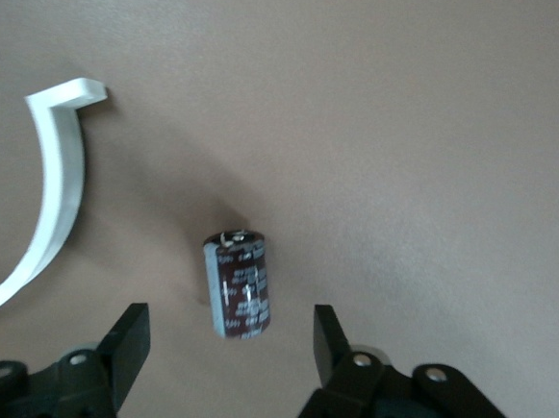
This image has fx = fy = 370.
the white curved strip offset left or right of the fingertips (centimetres; positive means left) = +8.0
the dark-brown electrolytic capacitor offset left or right of the fingertips (centimetres; count left as positive) = -0.4
TCP to the dark-brown electrolytic capacitor along tool axis (centimetres) = 1.4
hand-cam up/down offset from the gripper's centerline to the white curved strip (centimetres; positive means up) = +5.5
Aim at the dark-brown electrolytic capacitor image vertical direction = up
